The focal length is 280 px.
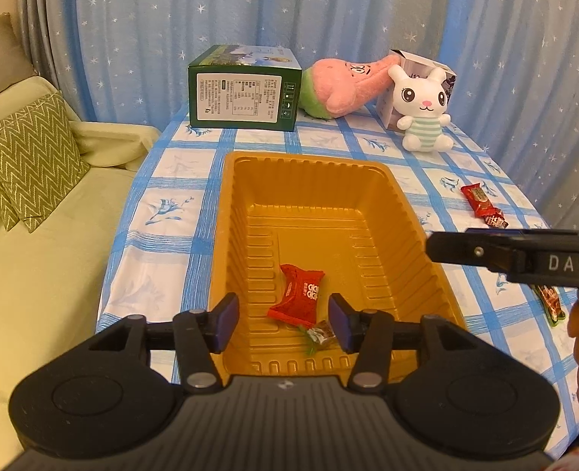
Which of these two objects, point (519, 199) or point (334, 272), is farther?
point (519, 199)

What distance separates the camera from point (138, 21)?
668 millimetres

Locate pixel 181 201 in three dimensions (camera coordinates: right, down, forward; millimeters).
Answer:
(-143, -45, 356)

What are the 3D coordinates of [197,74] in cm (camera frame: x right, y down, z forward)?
(-16.2, -28.3, 42.3)

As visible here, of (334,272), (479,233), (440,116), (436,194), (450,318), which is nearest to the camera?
(479,233)

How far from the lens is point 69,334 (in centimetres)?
53.8

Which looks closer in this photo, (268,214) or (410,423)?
(410,423)

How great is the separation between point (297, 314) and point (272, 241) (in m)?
0.11

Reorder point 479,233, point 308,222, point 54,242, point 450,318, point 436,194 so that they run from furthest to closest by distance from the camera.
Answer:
point 54,242
point 436,194
point 308,222
point 450,318
point 479,233

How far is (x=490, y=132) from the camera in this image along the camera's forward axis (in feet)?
2.42

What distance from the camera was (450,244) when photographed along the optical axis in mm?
165

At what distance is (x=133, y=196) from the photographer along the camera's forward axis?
34.9 centimetres

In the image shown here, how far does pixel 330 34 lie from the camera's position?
2.205 ft

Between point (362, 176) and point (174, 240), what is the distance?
0.831 feet

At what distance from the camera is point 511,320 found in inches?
11.22

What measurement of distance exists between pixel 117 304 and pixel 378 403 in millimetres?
274

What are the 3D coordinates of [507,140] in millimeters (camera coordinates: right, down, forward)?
(758, -323, 717)

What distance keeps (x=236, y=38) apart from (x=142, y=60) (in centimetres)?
40.3

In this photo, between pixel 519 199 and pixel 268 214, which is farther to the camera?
pixel 519 199

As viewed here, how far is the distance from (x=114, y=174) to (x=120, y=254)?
2.648ft

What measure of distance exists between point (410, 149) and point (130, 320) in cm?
56.5

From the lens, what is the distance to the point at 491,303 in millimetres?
303

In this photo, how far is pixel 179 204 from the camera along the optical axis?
13.83 inches
